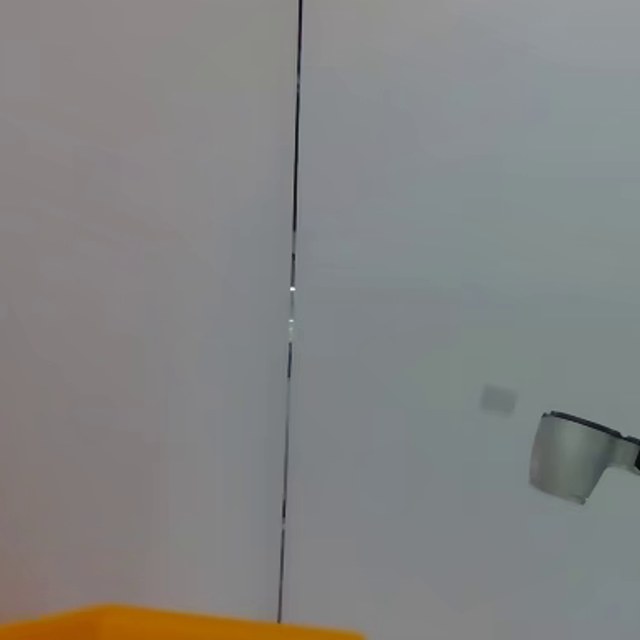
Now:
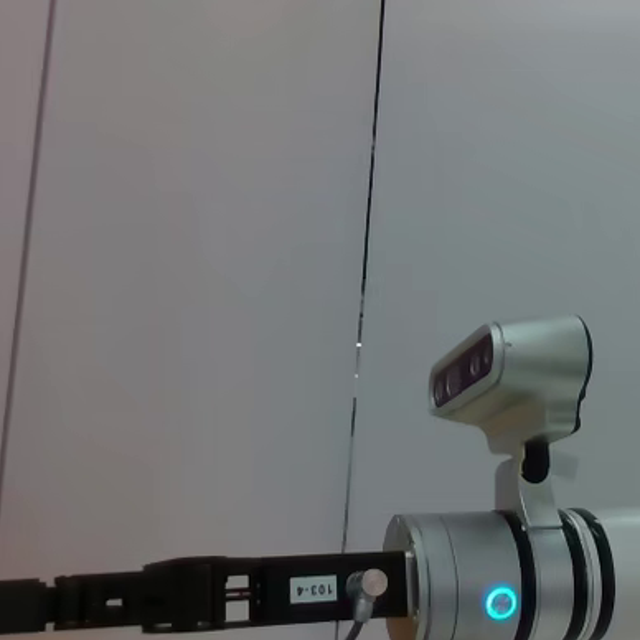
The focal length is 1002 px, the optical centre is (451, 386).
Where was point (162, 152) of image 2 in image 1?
[70, 86]
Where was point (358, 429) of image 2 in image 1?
[294, 372]
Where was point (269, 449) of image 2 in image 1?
[202, 395]
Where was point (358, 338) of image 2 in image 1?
[291, 283]
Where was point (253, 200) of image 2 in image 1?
[171, 136]
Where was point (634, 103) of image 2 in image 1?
[563, 28]
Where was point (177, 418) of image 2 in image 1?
[102, 365]
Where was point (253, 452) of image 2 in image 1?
[185, 399]
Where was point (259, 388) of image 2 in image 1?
[188, 333]
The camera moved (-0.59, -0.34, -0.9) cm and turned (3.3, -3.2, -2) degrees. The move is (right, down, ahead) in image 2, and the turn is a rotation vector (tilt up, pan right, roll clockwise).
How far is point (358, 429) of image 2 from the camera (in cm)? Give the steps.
Same point in image 1: (294, 372)
Lens distortion: small
Corrected for the turn = (294, 372) rotated by (-3.3, 3.2, 2) degrees = (350, 425)
Shift in x = 350 - 358 = -8 px, too small to triangulate
Depth ≈ 93.1 cm
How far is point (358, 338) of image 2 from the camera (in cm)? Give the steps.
Same point in image 1: (291, 283)
Lens distortion: small
Corrected for the turn = (291, 283) rotated by (-3.3, 3.2, 2) degrees = (351, 337)
Shift in x = 351 - 358 = -7 px, too small to triangulate
Depth ≈ 94.4 cm
